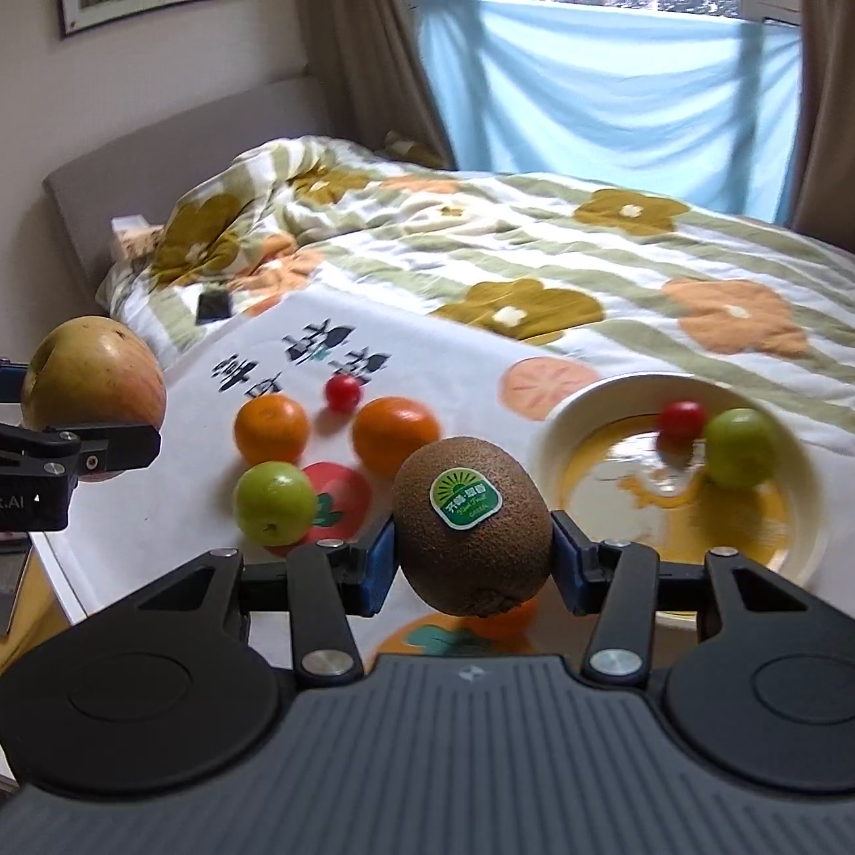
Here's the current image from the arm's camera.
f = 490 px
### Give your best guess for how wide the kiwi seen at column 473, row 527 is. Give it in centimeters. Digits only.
4.0

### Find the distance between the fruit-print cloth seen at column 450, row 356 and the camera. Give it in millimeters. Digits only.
432

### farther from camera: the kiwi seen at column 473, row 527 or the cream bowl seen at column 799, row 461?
cream bowl

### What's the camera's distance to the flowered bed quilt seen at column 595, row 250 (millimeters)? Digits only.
964

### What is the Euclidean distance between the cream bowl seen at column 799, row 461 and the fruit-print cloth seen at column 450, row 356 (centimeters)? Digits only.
29.7

